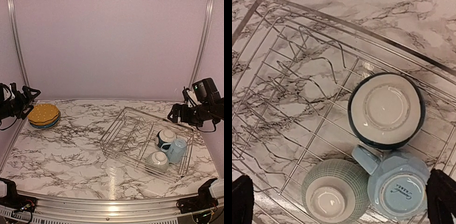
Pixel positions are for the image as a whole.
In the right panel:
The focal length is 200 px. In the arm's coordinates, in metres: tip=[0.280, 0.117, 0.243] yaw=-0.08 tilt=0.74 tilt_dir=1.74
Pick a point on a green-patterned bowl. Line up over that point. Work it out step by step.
Green-patterned bowl: pixel (333, 190)
Where the gripper would land: (364, 158)
Error right in the image ≈ -0.042 m
Error up in the image ≈ -0.043 m
Image right, in the arm's axes = (cos(yaw), sin(yaw)) = (cos(-0.08), sin(-0.08)) = (0.997, -0.080)
Image up, in the arm's axes = (-sin(yaw), cos(yaw)) = (0.080, 0.997)
Move = error right × image right + error up × image up = -0.042 × (0.997, -0.080) + (-0.043) × (0.080, 0.997) = (-0.045, -0.040) m
New position = tip + move = (0.280, 0.117) + (-0.045, -0.040) = (0.235, 0.077) m
Length of the move = √((-0.045)² + (-0.040)²) = 0.060 m
Already lined up (within 0.02 m)? 0.060 ≥ 0.02, so no
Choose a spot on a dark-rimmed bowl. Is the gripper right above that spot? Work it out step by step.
Dark-rimmed bowl: pixel (386, 111)
Where the gripper would land: (364, 158)
Error right in the image ≈ 0.028 m
Error up in the image ≈ 0.057 m
Image right, in the arm's axes = (cos(yaw), sin(yaw)) = (cos(-0.08), sin(-0.08)) = (0.997, -0.080)
Image up, in the arm's axes = (-sin(yaw), cos(yaw)) = (0.080, 0.997)
Move = error right × image right + error up × image up = 0.028 × (0.997, -0.080) + 0.057 × (0.080, 0.997) = (0.032, 0.055) m
New position = tip + move = (0.280, 0.117) + (0.032, 0.055) = (0.312, 0.172) m
Length of the move = √(0.032² + 0.055²) = 0.064 m
Lined up (within 0.02 m)? 0.064 ≥ 0.02, so no
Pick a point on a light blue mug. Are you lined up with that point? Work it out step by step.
Light blue mug: pixel (399, 184)
Where the gripper would land: (364, 158)
Error right in the image ≈ 0.039 m
Error up in the image ≈ -0.024 m
Image right, in the arm's axes = (cos(yaw), sin(yaw)) = (cos(-0.08), sin(-0.08)) = (0.997, -0.080)
Image up, in the arm's axes = (-sin(yaw), cos(yaw)) = (0.080, 0.997)
Move = error right × image right + error up × image up = 0.039 × (0.997, -0.080) + (-0.024) × (0.080, 0.997) = (0.037, -0.027) m
New position = tip + move = (0.280, 0.117) + (0.037, -0.027) = (0.317, 0.090) m
Length of the move = √(0.037² + (-0.027)²) = 0.046 m
Lined up (within 0.02 m)? 0.046 ≥ 0.02, so no
